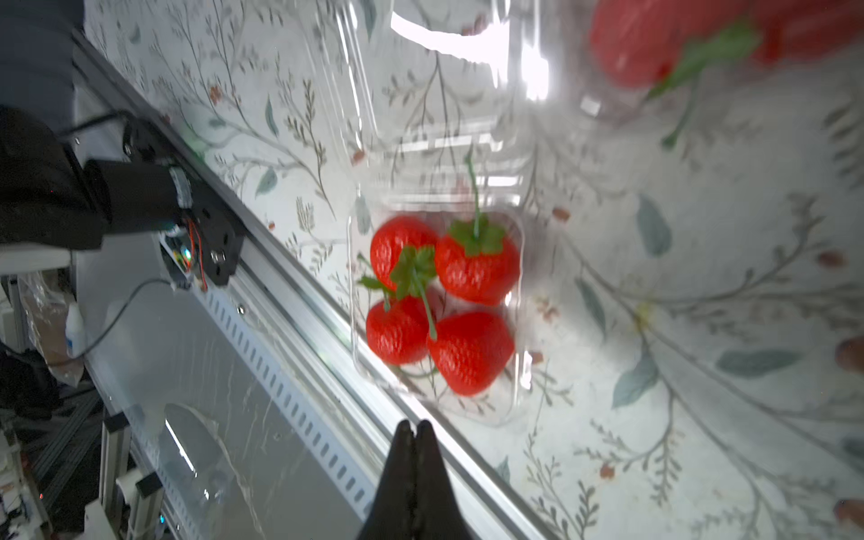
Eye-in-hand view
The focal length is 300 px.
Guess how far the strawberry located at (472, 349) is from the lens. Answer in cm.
around 14.3 centimetres
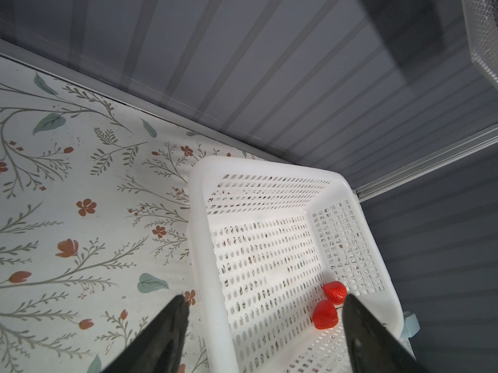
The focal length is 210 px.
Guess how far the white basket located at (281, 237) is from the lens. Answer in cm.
around 38.1 centimetres
